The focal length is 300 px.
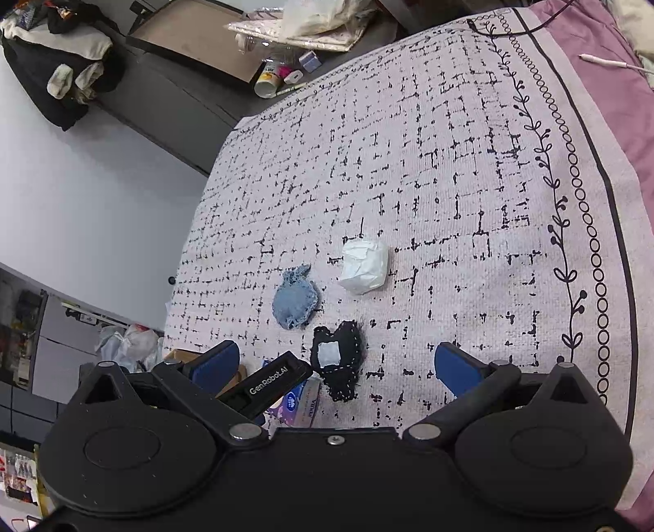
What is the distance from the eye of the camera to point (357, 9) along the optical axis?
48.7cm

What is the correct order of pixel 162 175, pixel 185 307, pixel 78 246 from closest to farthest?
pixel 185 307, pixel 78 246, pixel 162 175

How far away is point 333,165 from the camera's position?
37.3 centimetres

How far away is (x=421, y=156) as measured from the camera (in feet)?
0.944

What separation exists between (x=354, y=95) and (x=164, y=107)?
47.58 inches

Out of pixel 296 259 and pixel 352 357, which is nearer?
pixel 352 357

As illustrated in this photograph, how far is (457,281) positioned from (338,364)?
11.6 cm

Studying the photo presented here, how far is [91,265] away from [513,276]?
58.81 inches

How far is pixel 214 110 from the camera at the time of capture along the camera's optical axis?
1.156 metres

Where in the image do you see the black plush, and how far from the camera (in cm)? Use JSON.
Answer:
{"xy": [339, 356], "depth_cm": 24.4}

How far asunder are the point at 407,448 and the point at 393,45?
52.7cm

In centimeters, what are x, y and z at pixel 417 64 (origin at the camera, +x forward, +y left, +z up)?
(33.7, -11.1, 28.1)

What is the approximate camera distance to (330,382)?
251 millimetres

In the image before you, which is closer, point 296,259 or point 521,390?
point 521,390

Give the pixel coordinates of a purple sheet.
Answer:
[613,102]

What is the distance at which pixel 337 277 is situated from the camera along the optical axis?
30.0 cm

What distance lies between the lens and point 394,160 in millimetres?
309

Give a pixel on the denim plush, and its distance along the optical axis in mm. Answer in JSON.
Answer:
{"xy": [294, 303], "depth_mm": 304}

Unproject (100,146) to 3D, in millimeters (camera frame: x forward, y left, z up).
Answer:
(1072, 1155, 607)

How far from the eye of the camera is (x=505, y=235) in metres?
0.203
